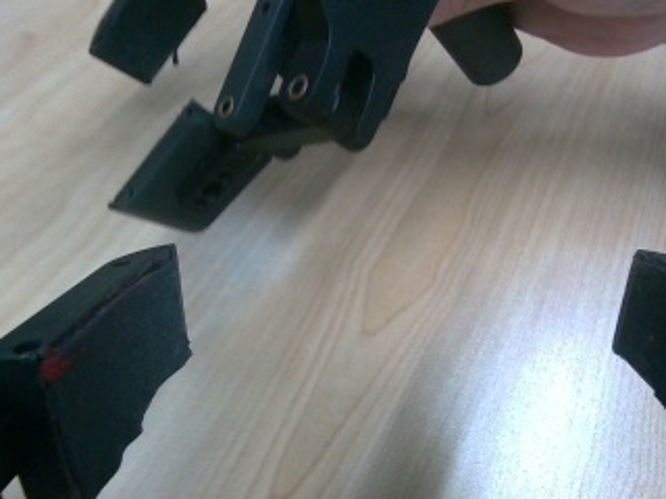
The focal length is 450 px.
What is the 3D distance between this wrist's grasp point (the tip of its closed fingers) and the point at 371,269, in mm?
58

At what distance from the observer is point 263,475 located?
0.133m

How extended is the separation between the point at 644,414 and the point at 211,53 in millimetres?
243

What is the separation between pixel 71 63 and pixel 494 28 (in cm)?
19.7

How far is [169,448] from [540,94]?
8.87 inches

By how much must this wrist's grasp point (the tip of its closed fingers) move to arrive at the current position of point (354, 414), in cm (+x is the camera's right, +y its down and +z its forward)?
(-0.9, 4.6, 3.1)

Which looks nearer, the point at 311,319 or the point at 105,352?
the point at 105,352

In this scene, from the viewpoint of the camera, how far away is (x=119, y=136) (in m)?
0.201

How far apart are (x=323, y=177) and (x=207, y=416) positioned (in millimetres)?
103

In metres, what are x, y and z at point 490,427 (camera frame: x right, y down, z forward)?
(0.050, 0.057, 0.141)

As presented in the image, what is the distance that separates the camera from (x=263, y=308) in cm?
16.1

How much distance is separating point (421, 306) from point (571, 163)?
10.6 centimetres

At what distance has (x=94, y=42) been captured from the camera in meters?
0.165

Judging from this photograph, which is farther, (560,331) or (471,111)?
(471,111)

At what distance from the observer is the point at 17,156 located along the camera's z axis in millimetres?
193

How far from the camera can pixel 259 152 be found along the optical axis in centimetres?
10.8

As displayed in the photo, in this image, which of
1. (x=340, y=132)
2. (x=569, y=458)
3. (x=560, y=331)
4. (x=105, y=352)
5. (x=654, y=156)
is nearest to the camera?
(x=105, y=352)

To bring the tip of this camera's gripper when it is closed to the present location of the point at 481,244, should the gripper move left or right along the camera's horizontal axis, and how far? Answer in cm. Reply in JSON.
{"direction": "right", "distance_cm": 4.3}

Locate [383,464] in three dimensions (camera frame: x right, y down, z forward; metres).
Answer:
(0.016, 0.065, 0.135)

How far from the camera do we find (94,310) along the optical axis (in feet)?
0.214

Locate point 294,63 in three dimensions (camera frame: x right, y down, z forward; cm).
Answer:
(-0.8, -3.8, 9.2)

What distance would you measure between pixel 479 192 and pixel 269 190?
0.089 meters

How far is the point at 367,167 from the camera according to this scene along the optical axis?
196mm

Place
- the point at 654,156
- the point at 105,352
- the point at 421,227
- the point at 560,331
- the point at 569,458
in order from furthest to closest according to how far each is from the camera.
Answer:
the point at 654,156, the point at 421,227, the point at 560,331, the point at 569,458, the point at 105,352

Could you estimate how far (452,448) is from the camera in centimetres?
13.8

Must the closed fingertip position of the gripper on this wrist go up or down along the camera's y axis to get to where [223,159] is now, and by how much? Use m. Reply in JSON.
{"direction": "up", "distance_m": 0.028}
